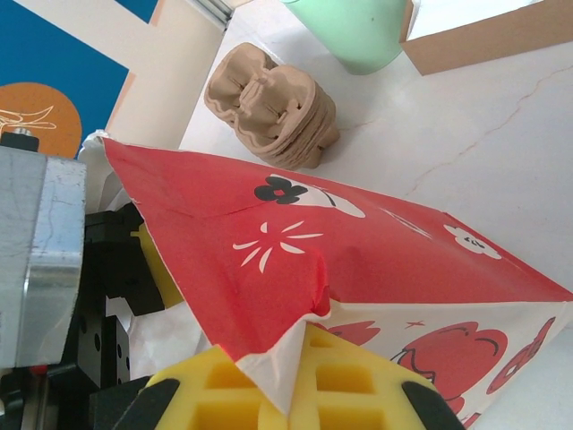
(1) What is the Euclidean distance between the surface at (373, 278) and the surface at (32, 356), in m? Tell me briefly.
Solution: Measured in 3D, the distance from the surface at (373, 278) to the surface at (32, 356) is 0.09 metres.
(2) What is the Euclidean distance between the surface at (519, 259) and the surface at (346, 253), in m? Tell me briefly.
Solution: Measured in 3D, the distance from the surface at (519, 259) to the surface at (346, 253) is 0.23 metres.
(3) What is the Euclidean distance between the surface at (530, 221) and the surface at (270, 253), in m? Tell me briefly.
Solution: Measured in 3D, the distance from the surface at (530, 221) to the surface at (270, 253) is 0.27 metres.
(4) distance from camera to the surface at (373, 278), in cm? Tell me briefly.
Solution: The depth of the surface at (373, 278) is 11 centimetres.
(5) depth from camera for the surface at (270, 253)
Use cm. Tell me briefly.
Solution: The surface at (270, 253) is at a depth of 9 centimetres.
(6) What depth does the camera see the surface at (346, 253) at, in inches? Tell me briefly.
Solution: The surface at (346, 253) is at a depth of 4 inches.
